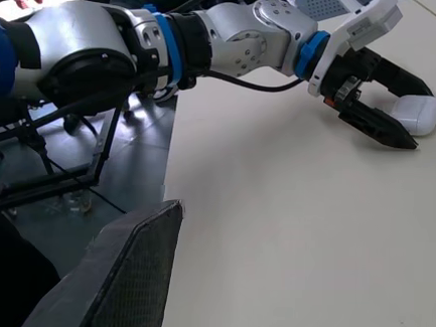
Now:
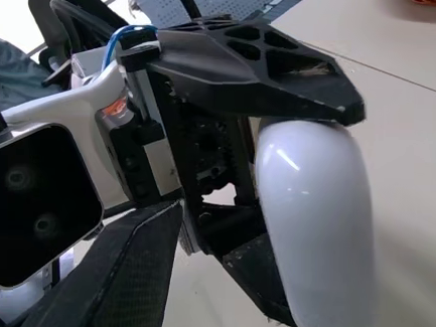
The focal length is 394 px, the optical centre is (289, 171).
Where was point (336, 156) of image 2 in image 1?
moved
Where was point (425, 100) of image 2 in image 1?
out of view
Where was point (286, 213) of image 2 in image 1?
moved
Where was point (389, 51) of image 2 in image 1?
out of view
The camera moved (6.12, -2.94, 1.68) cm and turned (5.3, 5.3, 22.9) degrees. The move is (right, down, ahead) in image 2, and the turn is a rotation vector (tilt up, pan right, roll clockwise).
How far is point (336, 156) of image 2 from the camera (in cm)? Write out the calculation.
Same point in image 1: it moved, so can't triangulate
Depth: about 6.8 cm
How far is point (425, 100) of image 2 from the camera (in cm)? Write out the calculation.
Same point in image 1: out of view, so can't triangulate
Depth: about 34.0 cm
